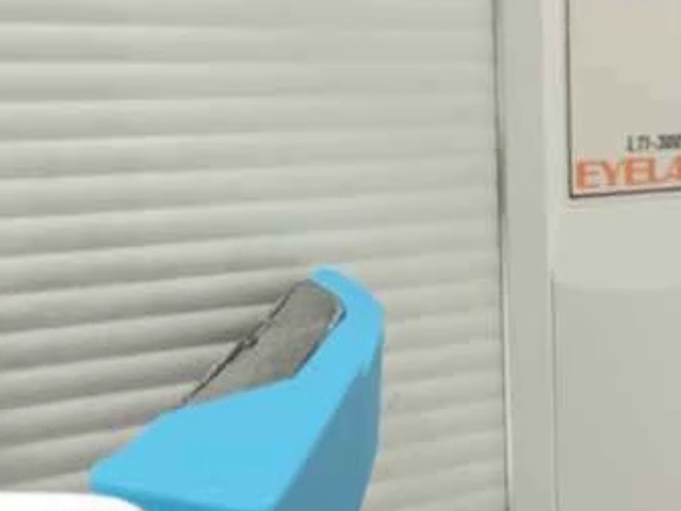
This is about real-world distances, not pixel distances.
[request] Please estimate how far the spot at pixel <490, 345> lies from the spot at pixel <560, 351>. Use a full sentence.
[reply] The spot at pixel <490, 345> and the spot at pixel <560, 351> sit about 0.5 inches from each other.
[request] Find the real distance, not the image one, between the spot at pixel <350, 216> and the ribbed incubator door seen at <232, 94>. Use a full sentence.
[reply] A straight line from the spot at pixel <350, 216> to the ribbed incubator door seen at <232, 94> would be 0.9 inches long.
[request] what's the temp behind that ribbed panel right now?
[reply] Can't tell the temperature from the photo.
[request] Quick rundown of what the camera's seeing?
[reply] A blue gripper finger with a dark grey pad sticks up from the bottom of the frame. Behind it is a pale surface with horizontal ridges, next to a smooth light-coloured panel. A label with orange lettering is partly visible at the upper right.
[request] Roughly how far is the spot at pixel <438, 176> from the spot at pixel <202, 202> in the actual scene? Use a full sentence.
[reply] The distance separating the spot at pixel <438, 176> and the spot at pixel <202, 202> is roughly 1.4 inches.
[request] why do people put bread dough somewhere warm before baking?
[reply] Warmth makes the yeast more active, so the dough rises faster.
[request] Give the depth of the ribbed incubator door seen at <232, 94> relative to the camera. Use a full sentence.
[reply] The range from the camera to the ribbed incubator door seen at <232, 94> is 4.8 inches.
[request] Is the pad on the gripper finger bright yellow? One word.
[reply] Grey.
